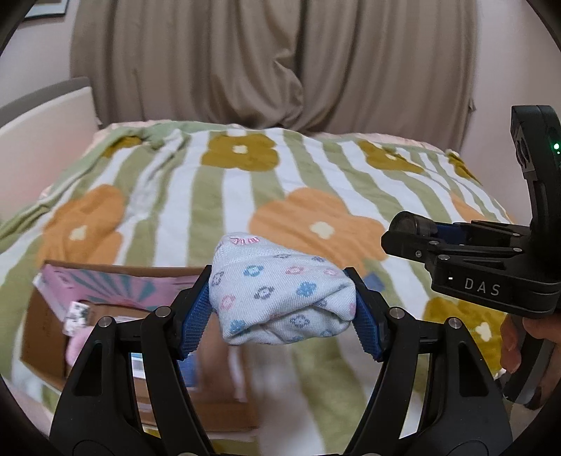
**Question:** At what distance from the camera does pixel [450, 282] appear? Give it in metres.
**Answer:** 0.09 m

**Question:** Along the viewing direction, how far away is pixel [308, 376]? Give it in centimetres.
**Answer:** 21 cm

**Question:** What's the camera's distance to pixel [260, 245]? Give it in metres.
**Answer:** 0.11 m

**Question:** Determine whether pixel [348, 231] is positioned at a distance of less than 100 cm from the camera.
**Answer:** yes

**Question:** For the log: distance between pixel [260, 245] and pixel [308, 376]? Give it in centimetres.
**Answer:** 22 cm

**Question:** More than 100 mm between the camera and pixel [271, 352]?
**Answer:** yes

